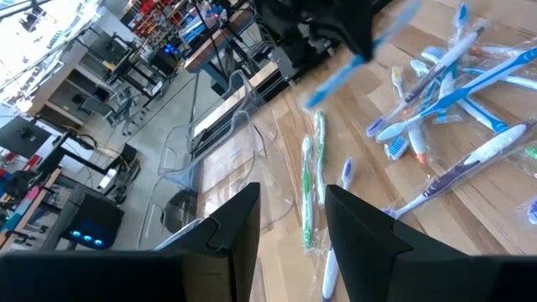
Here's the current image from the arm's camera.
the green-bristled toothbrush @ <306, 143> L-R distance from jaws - 49 millimeters right
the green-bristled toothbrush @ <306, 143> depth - 450 millimeters
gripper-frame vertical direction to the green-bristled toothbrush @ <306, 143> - down
